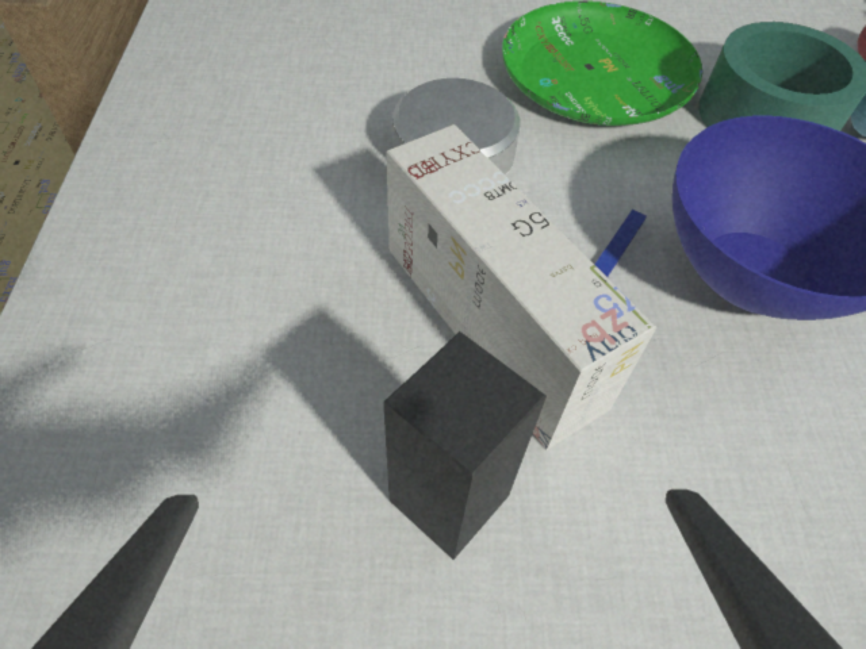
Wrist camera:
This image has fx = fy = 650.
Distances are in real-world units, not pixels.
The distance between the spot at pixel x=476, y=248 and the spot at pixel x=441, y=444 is 11.3 centimetres.
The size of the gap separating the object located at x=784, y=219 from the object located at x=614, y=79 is 7.3 centimetres.
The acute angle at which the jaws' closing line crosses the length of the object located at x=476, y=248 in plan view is 58 degrees.
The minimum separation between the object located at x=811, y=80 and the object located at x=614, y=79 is 0.5 centimetres.
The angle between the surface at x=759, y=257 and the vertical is 90 degrees.
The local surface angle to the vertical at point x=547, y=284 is 90 degrees.
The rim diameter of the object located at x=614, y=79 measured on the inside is 15.0 centimetres.
